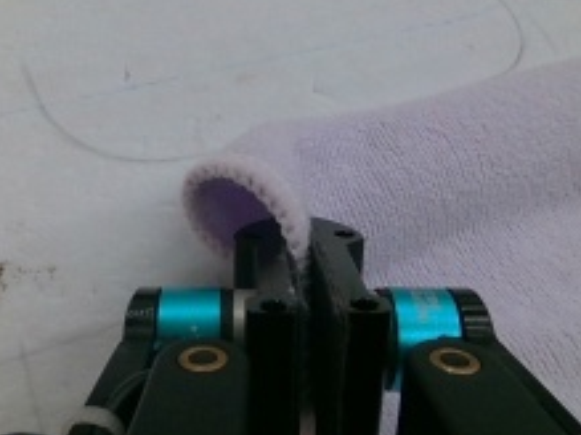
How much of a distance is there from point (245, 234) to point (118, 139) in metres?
0.051

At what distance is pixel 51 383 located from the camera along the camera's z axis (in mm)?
97

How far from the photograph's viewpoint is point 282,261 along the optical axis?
0.092 m

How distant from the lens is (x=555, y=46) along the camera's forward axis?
0.185 metres

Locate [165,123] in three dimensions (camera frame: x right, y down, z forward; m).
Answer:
(-0.030, -0.022, 0.134)

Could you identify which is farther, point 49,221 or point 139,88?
point 139,88

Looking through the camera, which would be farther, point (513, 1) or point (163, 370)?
point (513, 1)

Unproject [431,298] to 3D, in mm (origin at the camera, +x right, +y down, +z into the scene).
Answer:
(20, 12, 85)

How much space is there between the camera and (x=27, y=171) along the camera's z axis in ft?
0.390

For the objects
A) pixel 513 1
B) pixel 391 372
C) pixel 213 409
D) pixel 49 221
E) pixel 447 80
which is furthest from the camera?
pixel 513 1

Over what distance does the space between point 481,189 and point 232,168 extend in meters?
0.060

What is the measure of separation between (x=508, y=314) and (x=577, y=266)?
0.025 m

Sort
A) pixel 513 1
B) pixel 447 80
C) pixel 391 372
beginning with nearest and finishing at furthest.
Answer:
pixel 391 372 → pixel 447 80 → pixel 513 1

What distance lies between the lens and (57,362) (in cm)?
9.9

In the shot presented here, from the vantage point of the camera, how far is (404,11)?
17.8 cm

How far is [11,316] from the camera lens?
0.101m

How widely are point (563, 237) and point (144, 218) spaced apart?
0.090 m

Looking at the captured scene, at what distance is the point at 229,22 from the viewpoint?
158 millimetres

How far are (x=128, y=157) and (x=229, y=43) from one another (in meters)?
0.047

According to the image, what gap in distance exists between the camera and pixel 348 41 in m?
0.165

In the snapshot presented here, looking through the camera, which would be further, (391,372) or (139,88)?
(139,88)

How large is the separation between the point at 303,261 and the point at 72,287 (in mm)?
46

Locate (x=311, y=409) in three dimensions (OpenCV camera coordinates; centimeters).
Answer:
(0.3, 2.9, 8.6)
